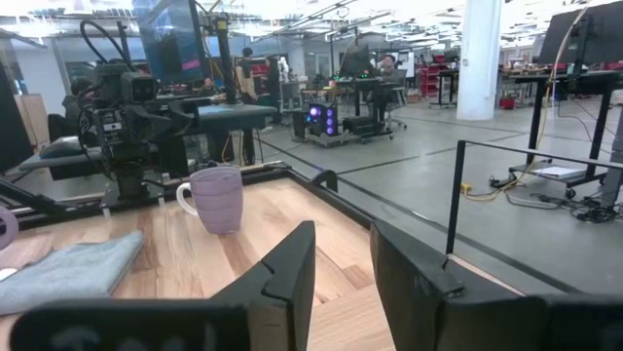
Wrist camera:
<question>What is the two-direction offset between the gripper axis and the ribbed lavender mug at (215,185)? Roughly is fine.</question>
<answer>Left: 17 cm, then down: 14 cm.</answer>
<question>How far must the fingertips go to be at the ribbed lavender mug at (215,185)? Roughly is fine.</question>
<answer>About 44 cm.</answer>
